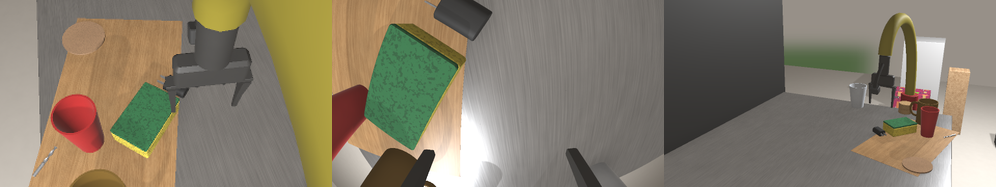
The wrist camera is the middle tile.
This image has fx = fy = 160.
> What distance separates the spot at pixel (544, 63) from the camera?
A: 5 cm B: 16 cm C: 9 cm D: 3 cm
B
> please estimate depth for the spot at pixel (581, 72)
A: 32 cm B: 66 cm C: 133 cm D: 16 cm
D
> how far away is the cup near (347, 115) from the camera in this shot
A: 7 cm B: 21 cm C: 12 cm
C
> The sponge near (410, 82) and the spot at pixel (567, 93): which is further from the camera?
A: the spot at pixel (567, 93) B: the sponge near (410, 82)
A
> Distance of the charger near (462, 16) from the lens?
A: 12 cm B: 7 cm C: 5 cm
A
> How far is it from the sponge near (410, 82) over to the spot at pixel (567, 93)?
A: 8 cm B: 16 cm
B
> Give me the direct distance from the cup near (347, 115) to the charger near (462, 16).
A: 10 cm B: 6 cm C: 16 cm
C
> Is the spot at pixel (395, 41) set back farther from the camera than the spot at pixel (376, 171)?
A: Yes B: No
B
